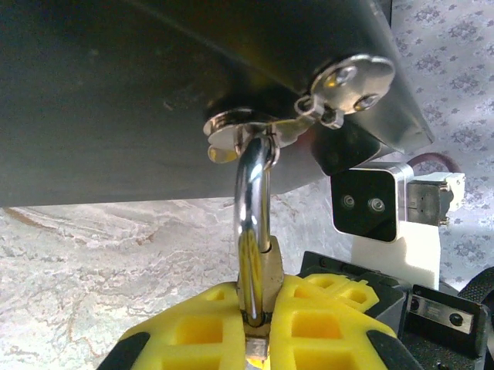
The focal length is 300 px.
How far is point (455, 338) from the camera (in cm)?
13.0
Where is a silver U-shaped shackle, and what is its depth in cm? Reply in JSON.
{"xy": [259, 154], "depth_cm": 7.3}
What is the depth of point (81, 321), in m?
0.140
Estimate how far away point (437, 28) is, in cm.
64.1
